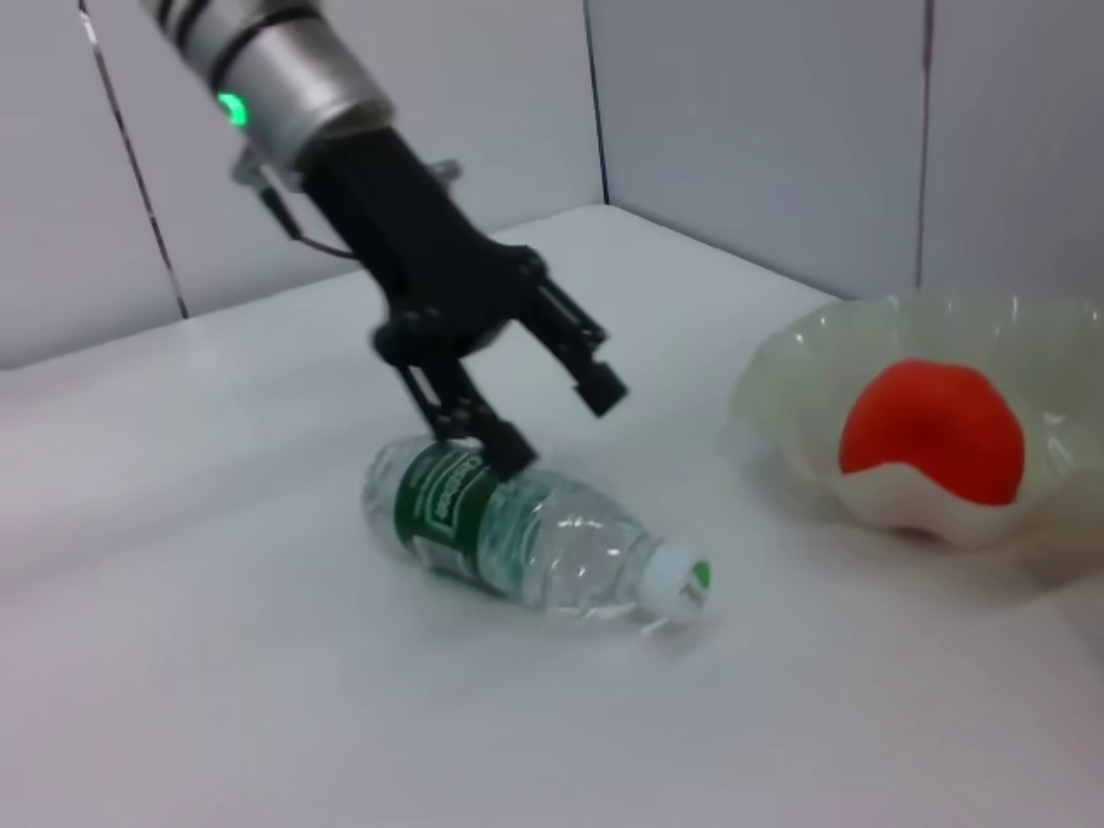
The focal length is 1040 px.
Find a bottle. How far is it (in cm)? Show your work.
Pixel: (539, 539)
Edges: (514, 602), (557, 475)
Span in pixels = √((557 - 514)² + (602 - 475)²) = 134 px
Physical span ≈ 6.2 cm
Depth = focal length · physical span / span in pixels = 1040 · 6.2 / 134 = 48.1 cm
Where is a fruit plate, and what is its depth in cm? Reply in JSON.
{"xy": [1037, 349], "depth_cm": 56.6}
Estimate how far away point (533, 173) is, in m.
0.975
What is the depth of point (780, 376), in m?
0.565
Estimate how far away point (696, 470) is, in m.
0.579
